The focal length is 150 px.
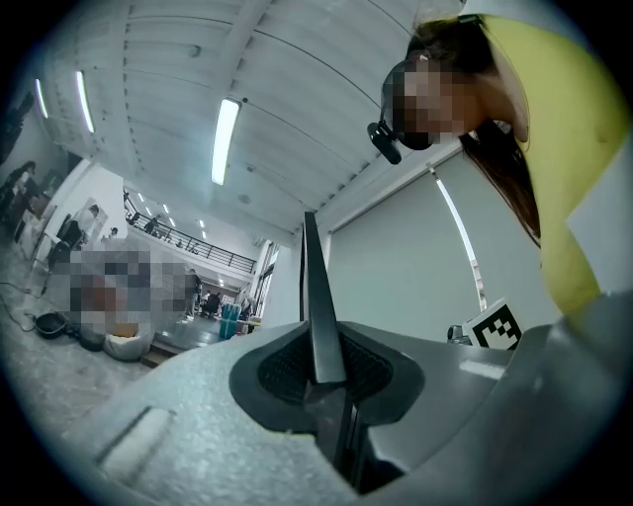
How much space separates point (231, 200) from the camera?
247.3cm

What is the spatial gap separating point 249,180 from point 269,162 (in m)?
0.511

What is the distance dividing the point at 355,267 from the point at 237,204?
2.413 m

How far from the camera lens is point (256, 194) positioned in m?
2.303

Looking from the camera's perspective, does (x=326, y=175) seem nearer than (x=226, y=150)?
No

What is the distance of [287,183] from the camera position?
2.067 metres

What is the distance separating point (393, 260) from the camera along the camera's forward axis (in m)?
1.356

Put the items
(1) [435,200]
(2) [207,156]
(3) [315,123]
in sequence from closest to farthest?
1. (1) [435,200]
2. (3) [315,123]
3. (2) [207,156]

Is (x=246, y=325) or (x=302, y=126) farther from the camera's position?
(x=246, y=325)

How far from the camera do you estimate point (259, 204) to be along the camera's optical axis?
252.0 centimetres

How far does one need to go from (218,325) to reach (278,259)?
315.6cm

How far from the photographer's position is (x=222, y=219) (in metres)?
2.594

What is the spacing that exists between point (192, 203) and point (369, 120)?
3.181 meters

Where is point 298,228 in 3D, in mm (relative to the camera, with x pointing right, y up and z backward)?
(-467, 475, -3134)

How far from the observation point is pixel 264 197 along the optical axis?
236.3 centimetres

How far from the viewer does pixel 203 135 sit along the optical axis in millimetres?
1352

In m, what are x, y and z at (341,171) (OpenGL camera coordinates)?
(0.280, 1.039, -1.803)

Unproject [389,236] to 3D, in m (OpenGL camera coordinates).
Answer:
(0.728, 0.152, -1.494)

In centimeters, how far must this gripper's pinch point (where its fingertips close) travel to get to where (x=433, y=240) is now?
133.8

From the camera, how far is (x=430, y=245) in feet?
3.528

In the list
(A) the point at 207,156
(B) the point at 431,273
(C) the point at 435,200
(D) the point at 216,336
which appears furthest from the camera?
(D) the point at 216,336

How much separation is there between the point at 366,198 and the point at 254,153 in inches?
61.75

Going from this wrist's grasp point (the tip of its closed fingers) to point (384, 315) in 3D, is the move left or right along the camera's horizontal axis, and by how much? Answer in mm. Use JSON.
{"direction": "right", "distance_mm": 560}

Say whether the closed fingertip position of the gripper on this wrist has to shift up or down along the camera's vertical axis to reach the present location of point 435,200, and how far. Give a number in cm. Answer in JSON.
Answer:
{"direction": "up", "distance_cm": 52.3}

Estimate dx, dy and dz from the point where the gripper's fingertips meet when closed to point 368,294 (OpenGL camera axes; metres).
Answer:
(0.483, -0.386, -1.342)

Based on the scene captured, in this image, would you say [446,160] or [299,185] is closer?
[446,160]

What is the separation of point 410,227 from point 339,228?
4.017 feet
